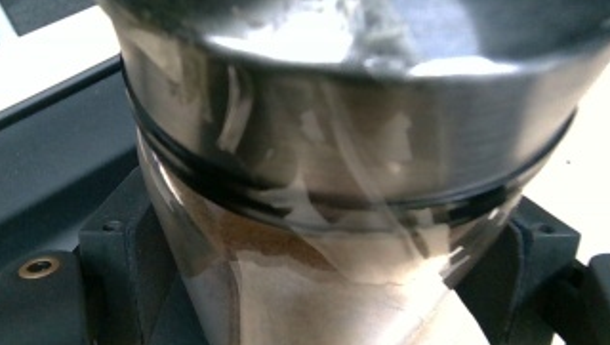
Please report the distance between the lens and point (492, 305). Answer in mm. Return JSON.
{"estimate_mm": 84}

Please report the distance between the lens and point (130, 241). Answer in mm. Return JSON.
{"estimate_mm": 70}

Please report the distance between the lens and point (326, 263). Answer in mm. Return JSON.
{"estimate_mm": 61}

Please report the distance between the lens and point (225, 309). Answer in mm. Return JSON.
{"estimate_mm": 78}

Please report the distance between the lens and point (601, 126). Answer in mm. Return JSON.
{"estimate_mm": 272}

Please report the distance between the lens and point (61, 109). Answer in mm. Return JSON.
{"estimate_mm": 215}

